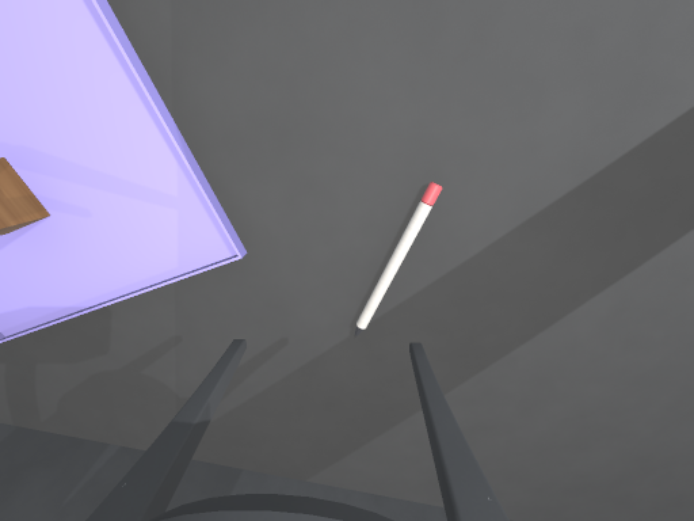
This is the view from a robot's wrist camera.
- Looking at the image, does point column 240, row 440 sit to the right of the end effector?
- no
- Looking at the image, does the pen at column 399, row 255 sit to the right of the end effector?
- yes
- Looking at the image, does point column 672, row 280 sit to the right of the end effector?
- yes
- How much approach distance remains between the fingertips and the pen at column 399, row 255? Reply in plain English.
- 8.5 centimetres along the approach axis.
- How much approach distance remains between the fingertips and point column 672, row 280? Reply in plain English.
- Around 9.4 centimetres forward.
- Is the gripper going to be short of point column 332, row 310 even after moving 18 centimetres in the direction it points?
- no
- The pen at column 399, row 255: does the gripper go up or down in its camera picture to point straight at it? Reply in plain English.
- In the picture, up.
